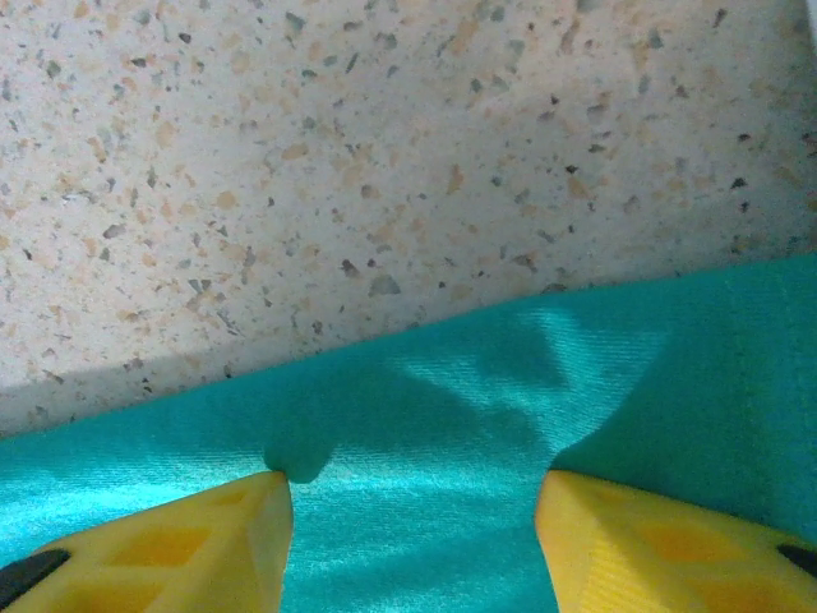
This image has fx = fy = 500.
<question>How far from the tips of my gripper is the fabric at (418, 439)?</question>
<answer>Around 13 mm.</answer>
